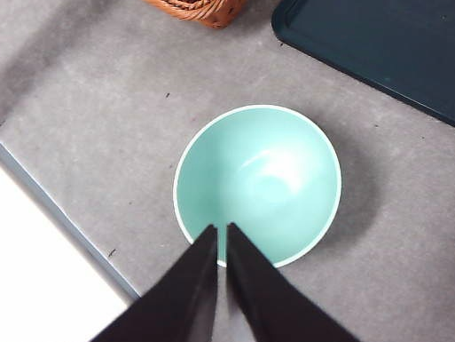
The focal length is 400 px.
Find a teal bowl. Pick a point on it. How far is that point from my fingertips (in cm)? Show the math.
Where the fingertips would meet: pixel (223, 237), depth ≈ 12.3 cm
Teal bowl: pixel (259, 169), depth ≈ 34.2 cm
Ahead = object depth - fingertip depth = 34.2 - 12.3 = 21.9 cm
Right of the fingertips ≈ 3.3 cm
Down from the fingertips ≈ -0.5 cm
Distance = √(ahead² + right² + down²) = √(21.9² + 3.3² + (-0.5)²) = 22.2 cm
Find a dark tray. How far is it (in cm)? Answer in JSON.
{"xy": [393, 6], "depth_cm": 35.4}
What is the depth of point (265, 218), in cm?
32.2
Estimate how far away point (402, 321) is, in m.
0.268
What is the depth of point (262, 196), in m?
0.332
